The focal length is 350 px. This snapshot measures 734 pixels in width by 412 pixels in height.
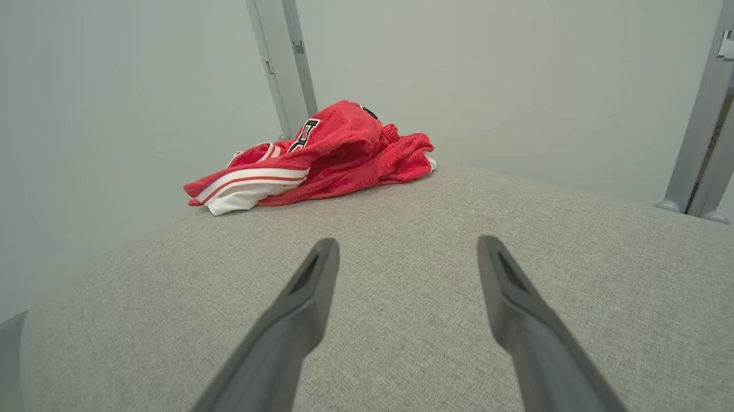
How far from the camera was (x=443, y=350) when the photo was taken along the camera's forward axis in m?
0.207

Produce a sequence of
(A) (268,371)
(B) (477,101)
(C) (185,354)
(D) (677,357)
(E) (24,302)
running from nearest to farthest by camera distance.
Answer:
1. (A) (268,371)
2. (D) (677,357)
3. (C) (185,354)
4. (B) (477,101)
5. (E) (24,302)

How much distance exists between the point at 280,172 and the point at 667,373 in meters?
0.368

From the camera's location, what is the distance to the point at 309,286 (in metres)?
0.089

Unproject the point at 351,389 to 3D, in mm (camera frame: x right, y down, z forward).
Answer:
(-9, 108, 200)

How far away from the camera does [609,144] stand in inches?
22.56

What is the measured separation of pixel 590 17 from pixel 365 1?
50.5 cm

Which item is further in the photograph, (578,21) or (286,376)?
(578,21)

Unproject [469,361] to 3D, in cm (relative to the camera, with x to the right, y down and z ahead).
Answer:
(6.1, 9.2, 19.8)

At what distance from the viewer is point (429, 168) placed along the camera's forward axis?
43.2 cm

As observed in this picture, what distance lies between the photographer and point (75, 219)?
835 millimetres

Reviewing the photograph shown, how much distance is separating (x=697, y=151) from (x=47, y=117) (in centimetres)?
121.8

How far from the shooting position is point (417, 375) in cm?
19.7

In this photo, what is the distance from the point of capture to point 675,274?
22.9cm

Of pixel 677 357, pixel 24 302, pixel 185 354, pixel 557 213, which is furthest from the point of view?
pixel 24 302

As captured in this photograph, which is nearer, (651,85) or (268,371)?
(268,371)

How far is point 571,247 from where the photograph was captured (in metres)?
0.270

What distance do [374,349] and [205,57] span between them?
37.40 inches

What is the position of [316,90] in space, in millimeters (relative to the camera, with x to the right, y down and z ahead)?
(-155, -363, 1115)

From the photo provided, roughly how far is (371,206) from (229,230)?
0.160 meters

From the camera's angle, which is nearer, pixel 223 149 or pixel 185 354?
pixel 185 354

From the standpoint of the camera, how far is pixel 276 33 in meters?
1.032

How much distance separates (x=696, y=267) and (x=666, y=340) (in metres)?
0.089
